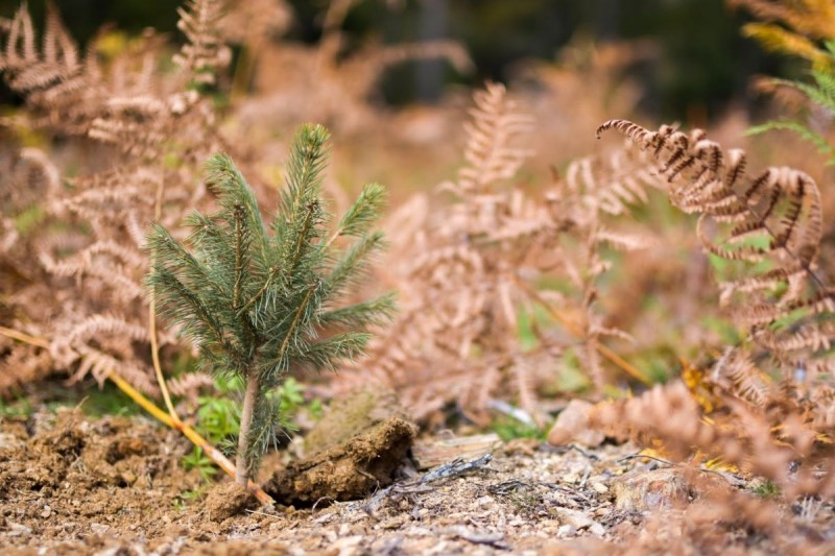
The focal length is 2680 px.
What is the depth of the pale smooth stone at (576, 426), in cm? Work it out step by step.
Edge pixels: (547, 435), (604, 435)
Physical size ≈ 4.3 cm
Size in pixels = 604 − 547 = 57 px
Distance from the camera = focal length × physical size ÷ size in pixels = 2680 × 4.3 ÷ 57 = 202.2 cm
